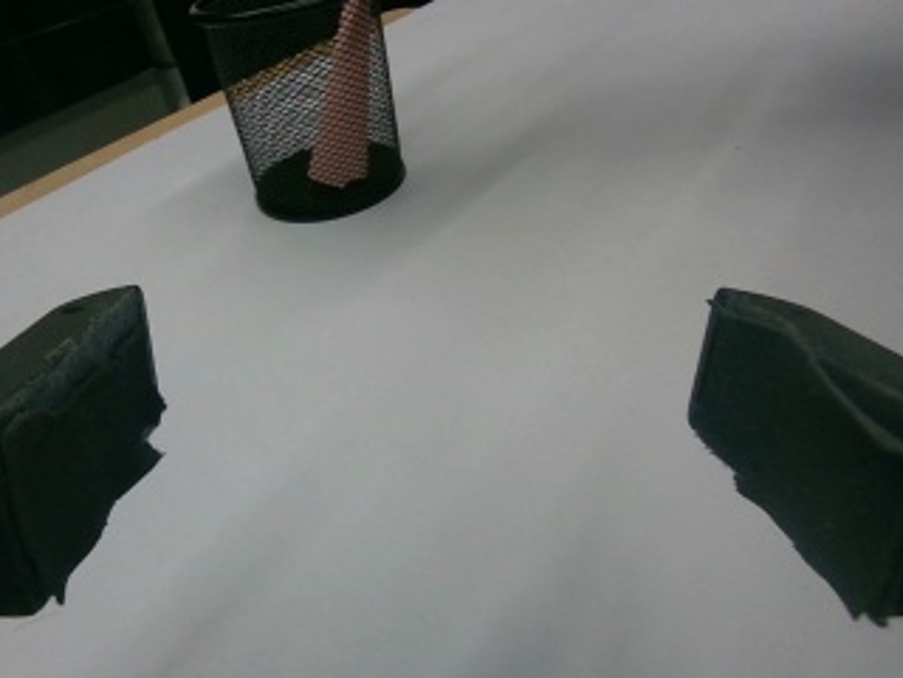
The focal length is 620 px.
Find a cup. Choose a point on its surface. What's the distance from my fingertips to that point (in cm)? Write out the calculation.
Where the fingertips would meet: at (435, 350), depth ≈ 11.2 cm
Cup: at (314, 114), depth ≈ 28.0 cm
Forward = object depth - fingertip depth = 28.0 - 11.2 = 16.8 cm
Right of the fingertips ≈ -4.0 cm
Down from the fingertips ≈ -10.5 cm
Total distance = √(forward² + right² + down²) = √(16.8² + (-4.0)² + (-10.5)²) = 20.2 cm
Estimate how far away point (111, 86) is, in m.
1.74
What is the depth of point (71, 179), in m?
0.46
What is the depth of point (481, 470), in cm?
18.0
